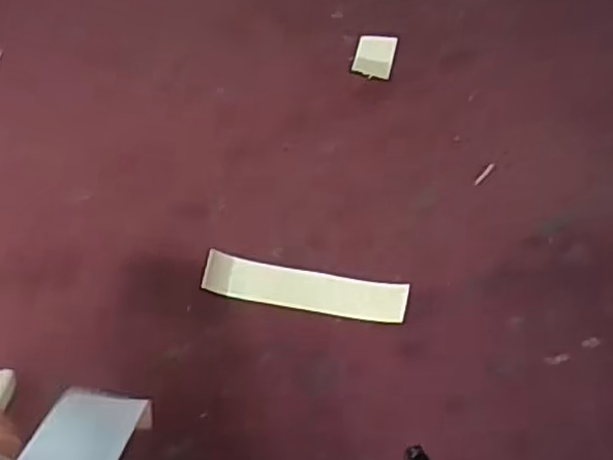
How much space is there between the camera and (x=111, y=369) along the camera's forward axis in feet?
1.339

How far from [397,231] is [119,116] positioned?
21.0cm

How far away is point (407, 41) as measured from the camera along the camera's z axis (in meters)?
0.523

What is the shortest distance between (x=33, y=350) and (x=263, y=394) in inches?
5.43

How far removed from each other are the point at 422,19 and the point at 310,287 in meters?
0.230

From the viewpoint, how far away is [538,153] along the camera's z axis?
480mm

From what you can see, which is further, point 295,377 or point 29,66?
point 29,66

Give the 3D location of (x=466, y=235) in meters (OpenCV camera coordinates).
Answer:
(0.101, 0.003, 0.455)

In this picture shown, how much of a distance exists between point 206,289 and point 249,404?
7.5cm

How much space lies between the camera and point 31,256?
0.442 meters

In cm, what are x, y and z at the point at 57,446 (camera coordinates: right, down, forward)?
(-7.6, 6.6, 21.3)

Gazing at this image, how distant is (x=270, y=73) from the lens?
0.516m

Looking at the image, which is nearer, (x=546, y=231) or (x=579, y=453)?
(x=579, y=453)

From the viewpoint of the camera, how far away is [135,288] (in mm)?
433

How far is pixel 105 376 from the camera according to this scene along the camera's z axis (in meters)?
0.406

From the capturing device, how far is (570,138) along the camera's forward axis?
0.486 metres

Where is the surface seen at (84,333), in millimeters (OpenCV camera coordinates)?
(-132, 62, 419)

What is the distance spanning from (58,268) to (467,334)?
252 mm

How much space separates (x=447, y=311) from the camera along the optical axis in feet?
1.402

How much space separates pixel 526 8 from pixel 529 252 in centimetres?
20.5

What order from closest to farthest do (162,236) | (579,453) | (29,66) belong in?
(579,453) → (162,236) → (29,66)

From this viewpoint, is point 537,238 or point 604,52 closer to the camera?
point 537,238

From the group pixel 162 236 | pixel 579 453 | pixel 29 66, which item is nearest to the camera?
pixel 579 453
